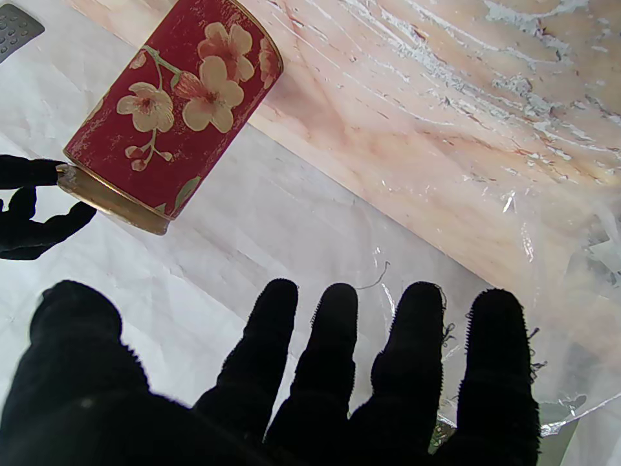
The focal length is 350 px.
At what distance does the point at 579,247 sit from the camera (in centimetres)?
22.8

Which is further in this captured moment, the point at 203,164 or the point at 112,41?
the point at 112,41

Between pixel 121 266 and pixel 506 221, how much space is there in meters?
0.475

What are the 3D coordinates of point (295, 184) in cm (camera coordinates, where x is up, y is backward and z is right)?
(7.4, -54.0, -2.4)

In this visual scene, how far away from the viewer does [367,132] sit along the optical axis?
341 mm

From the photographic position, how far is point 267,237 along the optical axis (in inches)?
20.36

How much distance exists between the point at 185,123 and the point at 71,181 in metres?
0.096

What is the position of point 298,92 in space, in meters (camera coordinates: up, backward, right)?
(0.139, -0.356, -0.012)

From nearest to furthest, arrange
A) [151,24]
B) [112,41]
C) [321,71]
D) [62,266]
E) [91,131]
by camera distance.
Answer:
[91,131] → [321,71] → [151,24] → [62,266] → [112,41]

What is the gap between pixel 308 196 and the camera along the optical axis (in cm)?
54.0

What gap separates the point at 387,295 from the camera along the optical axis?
1.727 ft

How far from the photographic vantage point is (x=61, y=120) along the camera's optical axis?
0.515m

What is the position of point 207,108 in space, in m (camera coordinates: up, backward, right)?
(0.100, -0.283, -0.083)

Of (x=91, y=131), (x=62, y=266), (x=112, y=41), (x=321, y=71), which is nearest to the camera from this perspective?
(x=91, y=131)

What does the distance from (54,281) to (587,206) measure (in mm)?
589

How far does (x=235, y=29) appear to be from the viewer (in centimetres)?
28.0

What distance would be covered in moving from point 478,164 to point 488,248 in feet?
0.591

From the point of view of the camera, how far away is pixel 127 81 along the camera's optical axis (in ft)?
0.878

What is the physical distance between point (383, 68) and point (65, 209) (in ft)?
1.570

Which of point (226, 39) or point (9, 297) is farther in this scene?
point (9, 297)

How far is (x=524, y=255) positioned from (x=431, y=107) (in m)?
0.221

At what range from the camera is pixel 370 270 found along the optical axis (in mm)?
532
